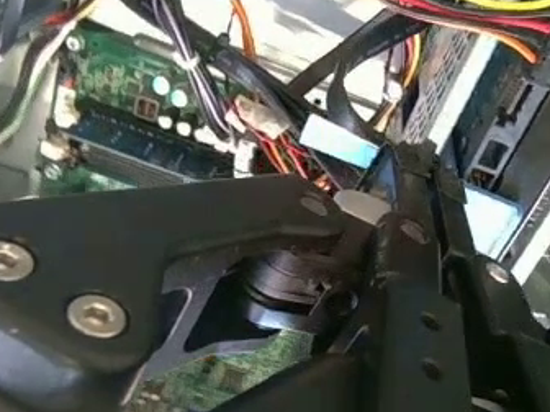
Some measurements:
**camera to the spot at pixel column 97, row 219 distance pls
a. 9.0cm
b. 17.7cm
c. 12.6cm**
a

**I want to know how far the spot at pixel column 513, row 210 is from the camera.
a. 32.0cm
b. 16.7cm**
b

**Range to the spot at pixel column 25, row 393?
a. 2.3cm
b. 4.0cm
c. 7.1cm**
c

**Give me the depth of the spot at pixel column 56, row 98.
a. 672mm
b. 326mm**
b

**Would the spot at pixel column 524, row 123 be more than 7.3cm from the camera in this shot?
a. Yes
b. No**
a

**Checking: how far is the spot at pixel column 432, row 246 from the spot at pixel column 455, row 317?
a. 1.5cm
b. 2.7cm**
b

